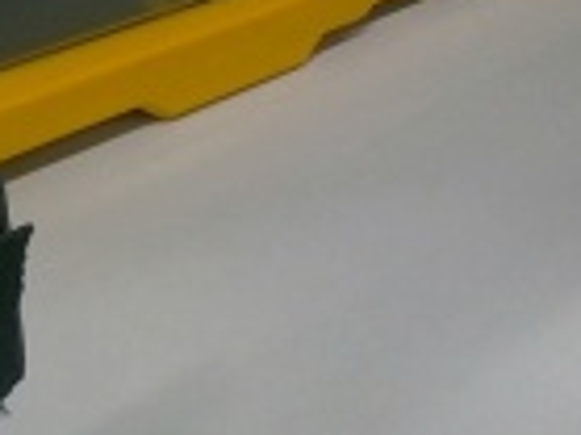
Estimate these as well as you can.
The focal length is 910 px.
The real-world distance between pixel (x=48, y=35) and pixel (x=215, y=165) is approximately 0.05 metres.
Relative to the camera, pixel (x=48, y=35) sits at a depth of 0.24 metres.
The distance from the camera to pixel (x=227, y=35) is 0.26 metres.
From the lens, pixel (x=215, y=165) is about 0.25 metres away.
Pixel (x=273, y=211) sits 0.23 metres from the camera.
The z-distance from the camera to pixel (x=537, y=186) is 0.24 metres.
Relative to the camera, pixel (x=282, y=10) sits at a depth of 0.27 metres.
